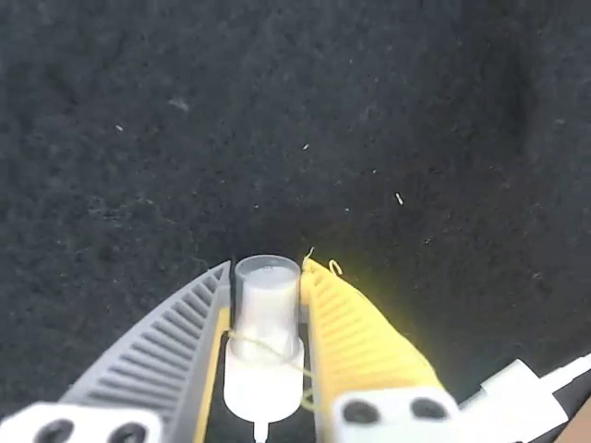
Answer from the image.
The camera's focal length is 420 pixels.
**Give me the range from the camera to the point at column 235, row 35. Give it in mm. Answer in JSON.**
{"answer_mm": 100}

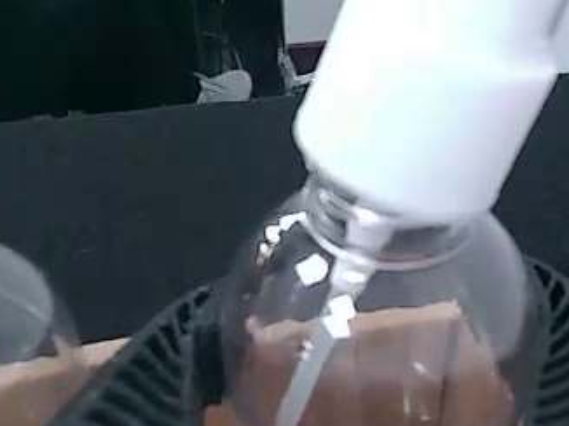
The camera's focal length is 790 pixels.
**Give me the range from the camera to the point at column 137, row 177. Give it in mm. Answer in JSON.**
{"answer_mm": 267}

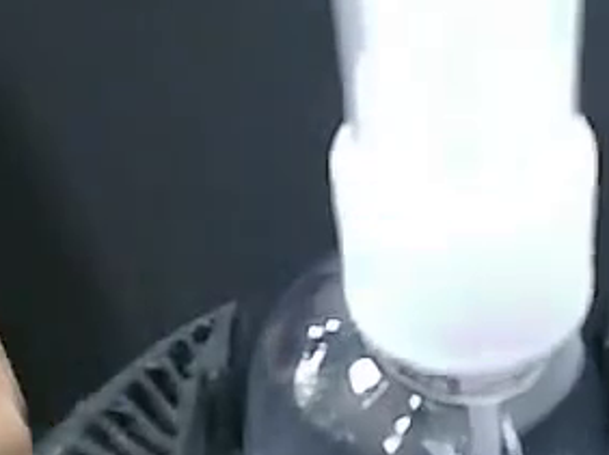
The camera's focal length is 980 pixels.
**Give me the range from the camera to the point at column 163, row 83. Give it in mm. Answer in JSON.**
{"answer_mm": 304}

